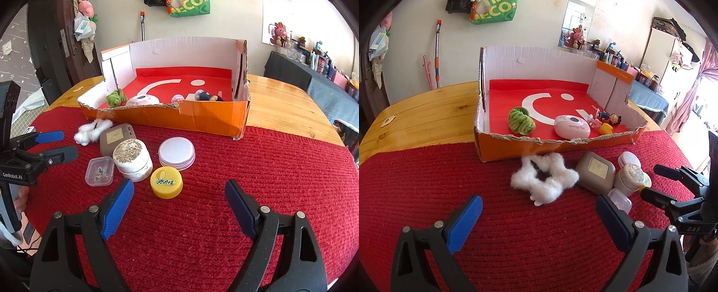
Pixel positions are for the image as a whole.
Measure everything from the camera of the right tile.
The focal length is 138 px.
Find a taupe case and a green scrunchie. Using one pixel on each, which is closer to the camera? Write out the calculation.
Taupe case: at (595, 171), depth ≈ 14.0 cm
Green scrunchie: at (520, 121), depth ≈ 16.1 cm
Compare the depths: 14.0 < 16.1
Answer: taupe case
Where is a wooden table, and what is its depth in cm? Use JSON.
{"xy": [426, 112], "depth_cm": 21.1}
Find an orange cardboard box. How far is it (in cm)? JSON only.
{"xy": [502, 149], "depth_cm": 13.3}
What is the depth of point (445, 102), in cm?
24.2
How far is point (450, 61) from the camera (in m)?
0.756
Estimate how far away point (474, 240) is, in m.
0.093
